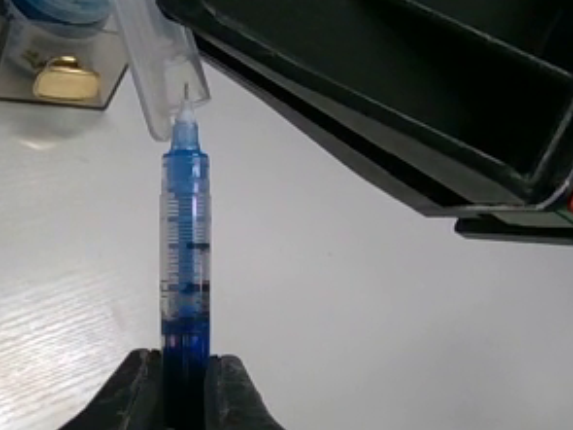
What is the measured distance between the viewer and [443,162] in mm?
148

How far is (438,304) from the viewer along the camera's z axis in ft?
1.822

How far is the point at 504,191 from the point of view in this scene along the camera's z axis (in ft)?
0.482

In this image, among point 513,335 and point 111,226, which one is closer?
point 111,226

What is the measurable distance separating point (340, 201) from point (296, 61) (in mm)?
418

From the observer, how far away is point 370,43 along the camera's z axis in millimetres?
153

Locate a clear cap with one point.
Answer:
(156,26)

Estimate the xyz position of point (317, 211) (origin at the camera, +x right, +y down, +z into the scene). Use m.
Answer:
(0.021, -0.002, 0.545)

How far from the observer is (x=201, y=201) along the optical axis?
14.5 centimetres

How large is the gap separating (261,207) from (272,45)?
1.222ft

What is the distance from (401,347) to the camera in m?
0.513

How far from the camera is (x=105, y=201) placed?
0.456 metres

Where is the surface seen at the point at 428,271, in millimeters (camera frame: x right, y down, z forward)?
(103, 42, 571)

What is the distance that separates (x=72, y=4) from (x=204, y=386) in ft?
1.177

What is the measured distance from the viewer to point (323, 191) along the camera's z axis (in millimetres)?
560

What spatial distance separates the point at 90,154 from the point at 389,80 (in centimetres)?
34.6

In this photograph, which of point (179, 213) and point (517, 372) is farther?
point (517, 372)

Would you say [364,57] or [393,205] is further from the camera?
[393,205]
